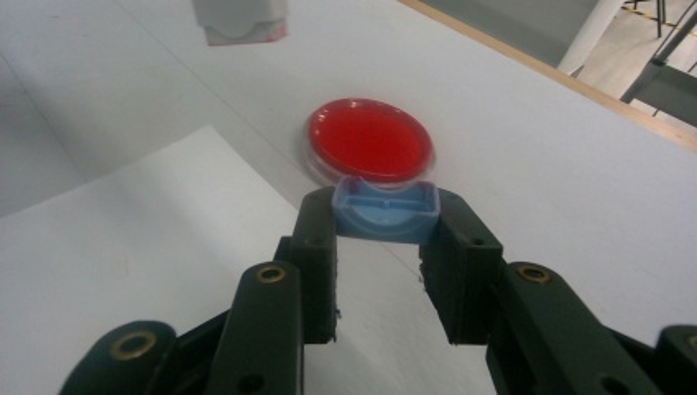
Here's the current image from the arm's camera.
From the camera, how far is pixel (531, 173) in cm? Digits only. 23.9
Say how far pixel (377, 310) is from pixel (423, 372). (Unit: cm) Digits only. 2.9
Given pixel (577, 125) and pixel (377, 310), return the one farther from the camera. pixel (577, 125)
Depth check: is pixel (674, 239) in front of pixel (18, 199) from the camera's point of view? nope
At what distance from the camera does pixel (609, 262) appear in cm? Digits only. 19.5
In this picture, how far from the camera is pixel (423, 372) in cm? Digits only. 13.7
